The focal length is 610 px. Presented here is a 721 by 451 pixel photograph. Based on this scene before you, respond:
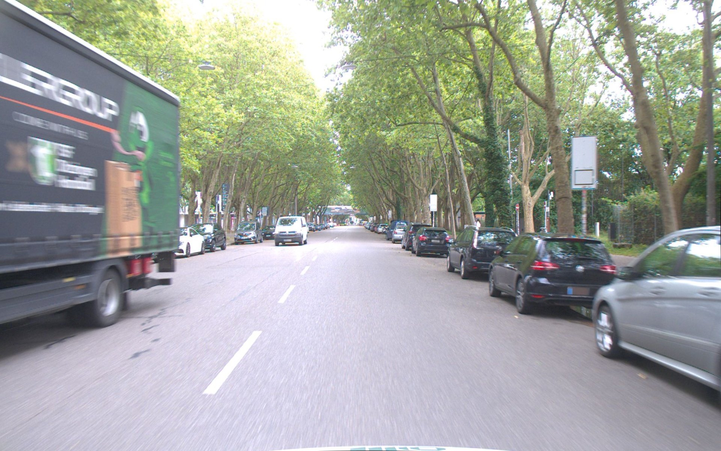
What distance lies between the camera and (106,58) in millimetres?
8746

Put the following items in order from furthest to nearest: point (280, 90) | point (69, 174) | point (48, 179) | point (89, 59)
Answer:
point (280, 90) → point (89, 59) → point (69, 174) → point (48, 179)

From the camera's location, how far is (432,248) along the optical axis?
97.6ft

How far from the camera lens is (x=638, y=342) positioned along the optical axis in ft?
22.7

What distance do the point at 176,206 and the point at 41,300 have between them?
456 centimetres

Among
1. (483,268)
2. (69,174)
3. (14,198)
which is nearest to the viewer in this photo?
(14,198)

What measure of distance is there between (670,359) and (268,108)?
135 ft

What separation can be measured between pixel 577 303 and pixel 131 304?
7.55 meters

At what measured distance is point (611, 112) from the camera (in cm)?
4376

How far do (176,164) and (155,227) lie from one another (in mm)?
1588

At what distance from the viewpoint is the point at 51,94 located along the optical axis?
731cm

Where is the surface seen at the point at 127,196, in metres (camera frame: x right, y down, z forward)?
(-3.73, -0.38, 9.45)

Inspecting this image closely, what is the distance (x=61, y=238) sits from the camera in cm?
742

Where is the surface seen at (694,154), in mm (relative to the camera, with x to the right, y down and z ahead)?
(14081, -2762, 26056)

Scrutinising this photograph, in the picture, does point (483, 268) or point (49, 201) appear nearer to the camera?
point (49, 201)

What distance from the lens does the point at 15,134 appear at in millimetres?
6588

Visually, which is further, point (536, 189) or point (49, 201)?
point (536, 189)

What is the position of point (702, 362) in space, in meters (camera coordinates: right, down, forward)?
(3.14, 1.25, 5.67)

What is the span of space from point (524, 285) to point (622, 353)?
12.4ft

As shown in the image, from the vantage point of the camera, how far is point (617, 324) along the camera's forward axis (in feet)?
24.3

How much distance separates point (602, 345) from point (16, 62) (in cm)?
775

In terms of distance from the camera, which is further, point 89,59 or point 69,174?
point 89,59

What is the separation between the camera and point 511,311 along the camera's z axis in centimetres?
1111
